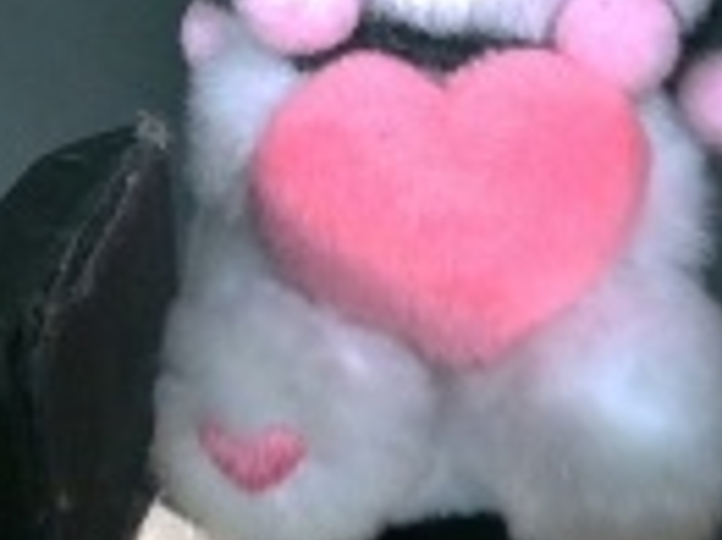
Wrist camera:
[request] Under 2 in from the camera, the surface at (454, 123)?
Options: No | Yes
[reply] No
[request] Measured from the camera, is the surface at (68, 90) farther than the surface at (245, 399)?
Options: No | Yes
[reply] Yes
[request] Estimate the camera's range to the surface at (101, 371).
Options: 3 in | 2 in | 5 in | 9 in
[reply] 3 in
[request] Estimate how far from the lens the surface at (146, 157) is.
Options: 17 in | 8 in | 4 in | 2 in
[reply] 4 in
